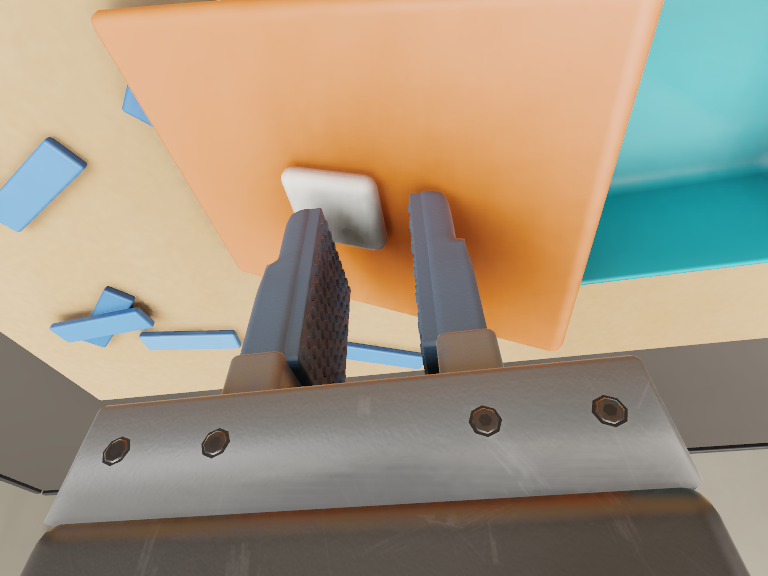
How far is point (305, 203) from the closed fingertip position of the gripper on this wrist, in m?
0.027

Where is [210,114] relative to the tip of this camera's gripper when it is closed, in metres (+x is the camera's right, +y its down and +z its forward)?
(-0.054, -0.043, 0.001)

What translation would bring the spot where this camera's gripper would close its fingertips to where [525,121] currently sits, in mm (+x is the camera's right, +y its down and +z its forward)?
(34, -24, -40)

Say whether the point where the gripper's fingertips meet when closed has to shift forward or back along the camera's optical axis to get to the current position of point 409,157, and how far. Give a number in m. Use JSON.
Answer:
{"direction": "back", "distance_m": 0.019}

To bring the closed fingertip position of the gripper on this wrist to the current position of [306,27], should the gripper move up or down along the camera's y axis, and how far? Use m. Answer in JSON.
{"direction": "up", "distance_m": 0.049}

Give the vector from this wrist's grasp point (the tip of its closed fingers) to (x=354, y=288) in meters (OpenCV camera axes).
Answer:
(-0.010, 0.013, 0.042)

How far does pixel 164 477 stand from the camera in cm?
6.4

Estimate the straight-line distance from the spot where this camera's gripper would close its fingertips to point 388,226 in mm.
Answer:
10

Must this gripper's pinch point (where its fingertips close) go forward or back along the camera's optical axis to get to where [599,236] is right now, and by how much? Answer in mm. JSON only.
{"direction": "forward", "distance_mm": 34}

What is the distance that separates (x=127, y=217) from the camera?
0.196 m

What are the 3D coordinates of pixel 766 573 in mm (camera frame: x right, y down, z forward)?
(1685, 1258, 1787)

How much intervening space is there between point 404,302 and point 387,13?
3.99 inches

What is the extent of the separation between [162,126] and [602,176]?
14.5cm

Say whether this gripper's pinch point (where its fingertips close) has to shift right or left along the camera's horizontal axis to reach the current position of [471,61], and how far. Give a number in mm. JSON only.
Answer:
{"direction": "right", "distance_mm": 21}

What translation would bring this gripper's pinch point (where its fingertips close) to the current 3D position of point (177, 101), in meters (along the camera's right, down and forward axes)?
(-0.066, -0.049, 0.003)

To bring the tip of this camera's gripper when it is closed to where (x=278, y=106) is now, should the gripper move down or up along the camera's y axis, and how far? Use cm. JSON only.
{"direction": "up", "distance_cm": 4.0}

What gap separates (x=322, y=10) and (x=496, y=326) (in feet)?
0.367

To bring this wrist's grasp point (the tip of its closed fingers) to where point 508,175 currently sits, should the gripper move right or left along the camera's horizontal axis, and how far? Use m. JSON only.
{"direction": "right", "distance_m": 0.034}

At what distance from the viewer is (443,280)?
0.294ft

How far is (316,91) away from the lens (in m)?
0.108
